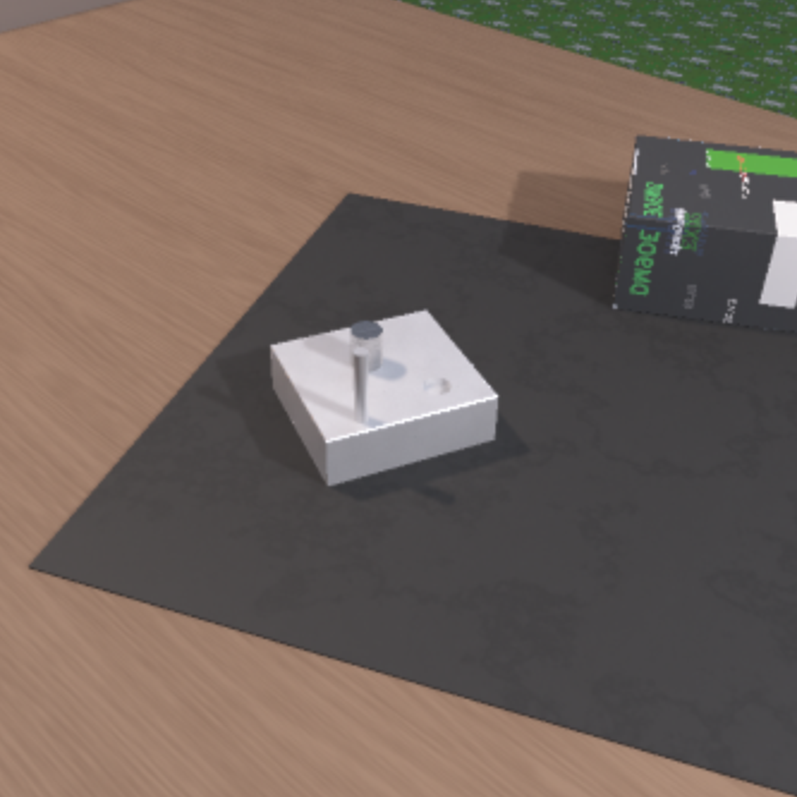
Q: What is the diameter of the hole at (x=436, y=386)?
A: 0.5 inches
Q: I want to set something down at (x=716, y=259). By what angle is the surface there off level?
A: 90 degrees
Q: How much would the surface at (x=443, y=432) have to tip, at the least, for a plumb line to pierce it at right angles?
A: 90 degrees
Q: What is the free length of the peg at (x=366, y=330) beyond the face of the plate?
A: 0.8 inches
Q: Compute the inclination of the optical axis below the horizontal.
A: 38 degrees
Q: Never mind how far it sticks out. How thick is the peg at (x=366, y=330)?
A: 0.6 inches
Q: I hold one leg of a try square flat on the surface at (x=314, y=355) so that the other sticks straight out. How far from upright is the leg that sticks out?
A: 0 degrees
